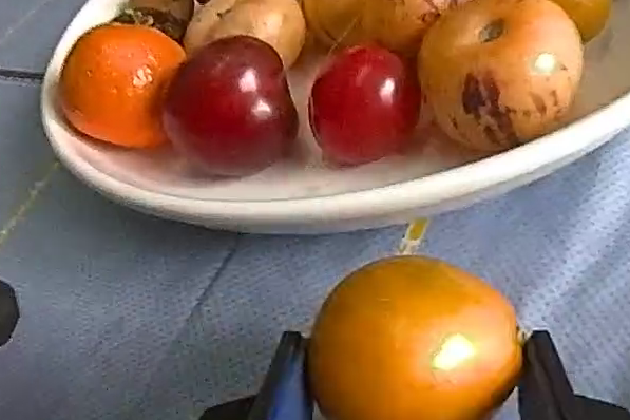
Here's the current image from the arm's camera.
Question: Horizontally in the camera view, the space between the orange fruit at <115, 74> and the red fruit at <367, 98> lies on which side of the orange fruit at <115, 74>, left or right?
Answer: Right.

Question: After swapping the red fruit at <367, 98> with the orange fruit at <115, 74>, is the red fruit at <367, 98> on the right or left side of the orange fruit at <115, 74>, as seen by the camera?
Answer: Left.

